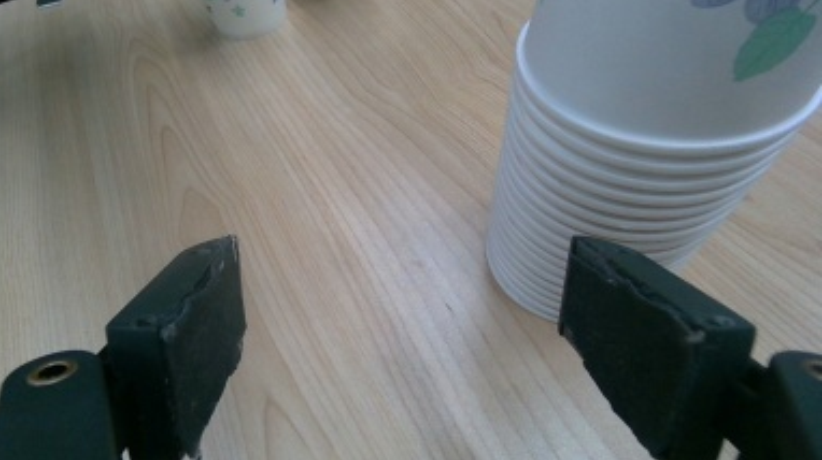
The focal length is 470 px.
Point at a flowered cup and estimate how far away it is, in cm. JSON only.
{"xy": [246, 5], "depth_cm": 31.1}
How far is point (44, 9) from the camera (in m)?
0.394
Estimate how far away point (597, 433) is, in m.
0.159
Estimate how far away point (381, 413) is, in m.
0.171
